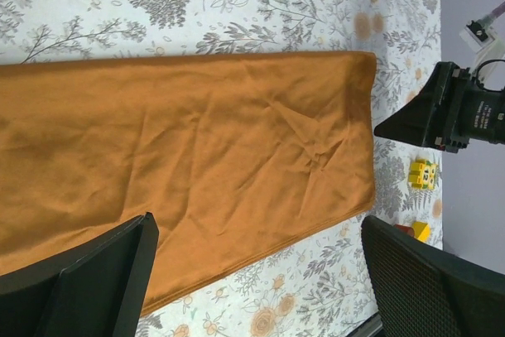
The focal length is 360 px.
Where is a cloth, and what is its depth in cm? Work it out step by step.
Pixel: (219, 142)
Opposite edges: (151, 59), (161, 306)
Size in pixels = √((161 - 151)² + (306 - 59)²) = 247 px
Actual size ≈ 23.9 cm
Distance = focal length × actual size / size in pixels = 360 × 23.9 / 247 = 34.8 cm
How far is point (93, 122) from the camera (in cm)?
30.0
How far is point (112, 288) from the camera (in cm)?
10.6
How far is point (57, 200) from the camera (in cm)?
29.0
